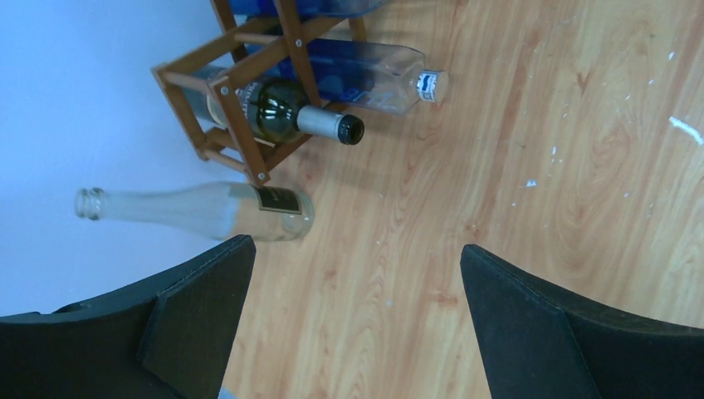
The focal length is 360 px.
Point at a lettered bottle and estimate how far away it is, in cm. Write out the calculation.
Pixel: (373, 75)
Opposite edges: (372, 109), (381, 44)
Size in the image = √((381 − 372)² + (109 − 44)²) = 66 px
Physical size ≈ 7.5 cm
Depth = focal length × physical size ÷ size in the image = 360 × 7.5 ÷ 66 = 40.9 cm
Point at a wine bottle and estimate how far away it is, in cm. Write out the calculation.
Pixel: (221, 209)
Opposite edges: (74, 208), (313, 212)
Size in the image = √((313 − 74)² + (212 − 208)²) = 239 px
Physical size ≈ 29.6 cm
Depth = focal length × physical size ÷ size in the image = 360 × 29.6 ÷ 239 = 44.6 cm
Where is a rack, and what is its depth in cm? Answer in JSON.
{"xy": [262, 154], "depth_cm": 41.5}
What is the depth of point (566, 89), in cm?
37.8
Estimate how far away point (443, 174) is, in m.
0.451
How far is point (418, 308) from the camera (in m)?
0.458
